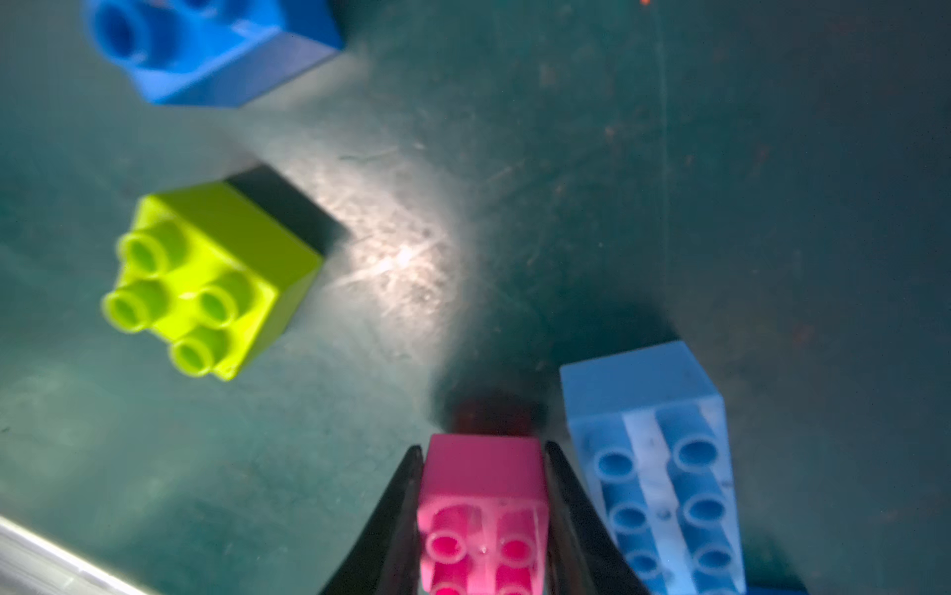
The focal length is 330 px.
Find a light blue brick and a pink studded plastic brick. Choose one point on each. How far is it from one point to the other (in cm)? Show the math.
Light blue brick: at (645, 410), depth ≈ 7.1 cm
Pink studded plastic brick: at (483, 494), depth ≈ 7.1 cm
Difference across the image ≈ 3.8 cm
Depth difference = 7.1 - 7.1 = 0.0 cm
Straight-line distance = √(difference across the image² + depth difference²) = √(3.8² + 0.0²) = 3.8 cm
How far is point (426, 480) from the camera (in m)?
0.075
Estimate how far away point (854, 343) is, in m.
0.081
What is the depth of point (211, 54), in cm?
6.0
